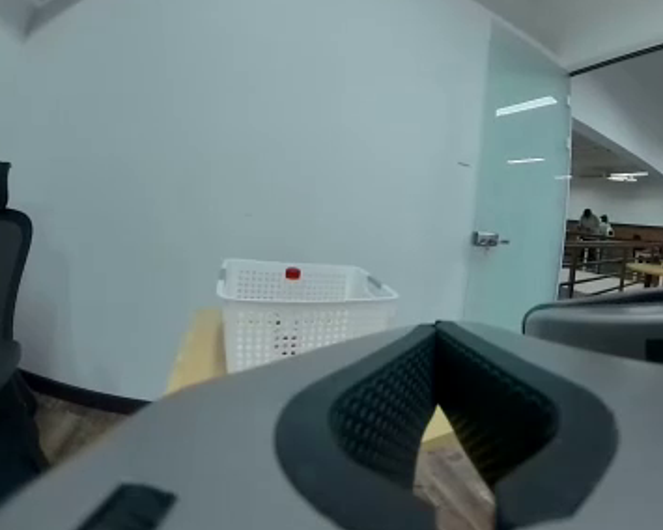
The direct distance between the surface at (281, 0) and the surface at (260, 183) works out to 86 cm.
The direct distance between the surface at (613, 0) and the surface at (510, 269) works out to 223 cm.
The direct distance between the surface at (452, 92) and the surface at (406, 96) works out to 31 cm.
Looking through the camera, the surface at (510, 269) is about 152 cm away.
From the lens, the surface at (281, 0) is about 100 cm away.
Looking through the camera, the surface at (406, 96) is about 122 cm away.
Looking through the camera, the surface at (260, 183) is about 121 cm away.
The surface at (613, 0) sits 72 cm from the camera.
